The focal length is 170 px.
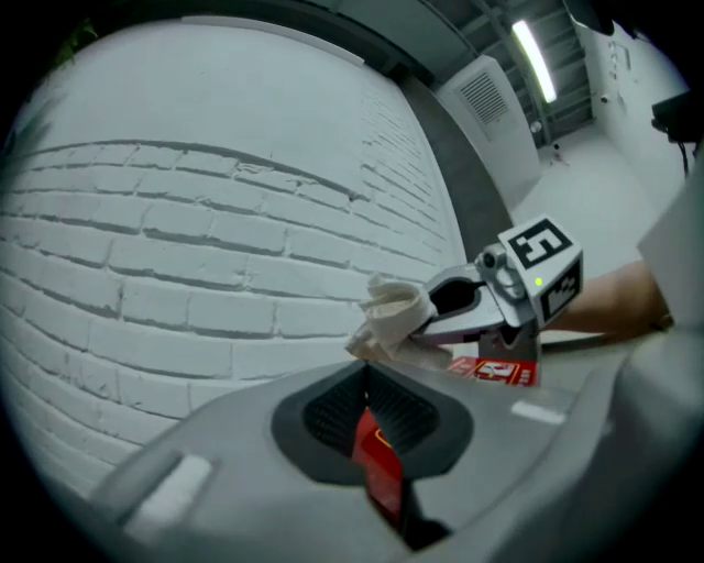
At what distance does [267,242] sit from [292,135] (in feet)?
0.942

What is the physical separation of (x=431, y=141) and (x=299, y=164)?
2.944ft

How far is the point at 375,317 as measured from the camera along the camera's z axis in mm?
149

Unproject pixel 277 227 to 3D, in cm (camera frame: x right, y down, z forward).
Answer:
(-13.3, -9.0, 25.8)

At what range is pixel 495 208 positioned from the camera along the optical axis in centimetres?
47.3

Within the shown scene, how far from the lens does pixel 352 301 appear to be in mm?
305

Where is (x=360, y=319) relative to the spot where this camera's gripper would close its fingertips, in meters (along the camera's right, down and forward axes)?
(-0.001, 0.021, 0.196)

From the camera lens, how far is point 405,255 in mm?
418

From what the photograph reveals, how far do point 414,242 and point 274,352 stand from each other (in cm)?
42.8

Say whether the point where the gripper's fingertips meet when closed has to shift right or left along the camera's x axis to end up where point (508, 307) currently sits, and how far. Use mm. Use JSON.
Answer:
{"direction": "right", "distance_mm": 137}

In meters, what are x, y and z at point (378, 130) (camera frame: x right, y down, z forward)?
(0.089, -0.605, 0.531)

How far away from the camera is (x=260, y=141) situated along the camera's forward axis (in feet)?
0.850

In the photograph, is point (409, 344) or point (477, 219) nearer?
point (409, 344)

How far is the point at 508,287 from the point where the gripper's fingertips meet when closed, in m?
0.148

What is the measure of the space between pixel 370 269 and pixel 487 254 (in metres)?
0.224

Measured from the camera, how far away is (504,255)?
0.447 feet

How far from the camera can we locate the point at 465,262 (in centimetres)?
56.2

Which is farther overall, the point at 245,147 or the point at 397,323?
the point at 245,147

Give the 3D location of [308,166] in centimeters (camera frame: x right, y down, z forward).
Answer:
(-10.4, -24.7, 31.1)

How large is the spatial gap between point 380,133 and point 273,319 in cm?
74.0

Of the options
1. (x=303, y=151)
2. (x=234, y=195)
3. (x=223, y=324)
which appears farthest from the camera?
(x=303, y=151)

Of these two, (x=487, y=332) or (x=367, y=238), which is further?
(x=367, y=238)

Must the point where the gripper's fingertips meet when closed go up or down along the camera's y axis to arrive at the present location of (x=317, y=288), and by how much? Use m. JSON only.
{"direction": "up", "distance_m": 0.039}

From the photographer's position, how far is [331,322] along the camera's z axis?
27.4 cm

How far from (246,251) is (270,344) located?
0.144 metres

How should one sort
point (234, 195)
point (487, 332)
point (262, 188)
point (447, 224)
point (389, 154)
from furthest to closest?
point (447, 224), point (389, 154), point (262, 188), point (234, 195), point (487, 332)

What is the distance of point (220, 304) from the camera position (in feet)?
0.625
